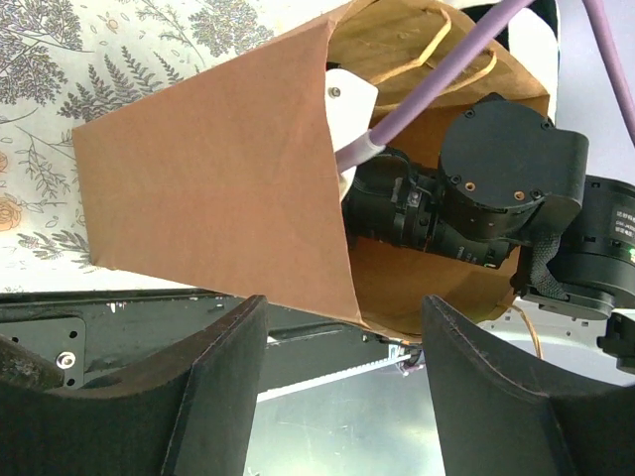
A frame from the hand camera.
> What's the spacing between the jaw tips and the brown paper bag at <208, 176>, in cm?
My estimate: 10.8 centimetres.
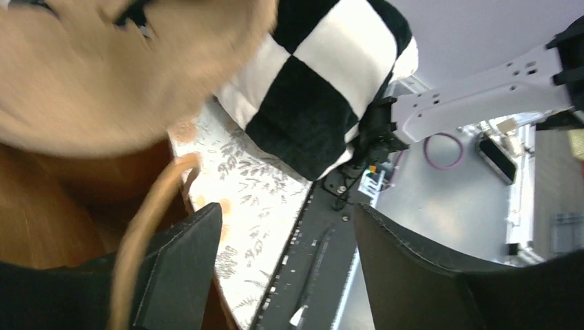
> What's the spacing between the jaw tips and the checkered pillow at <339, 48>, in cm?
My estimate: 35.1 centimetres.
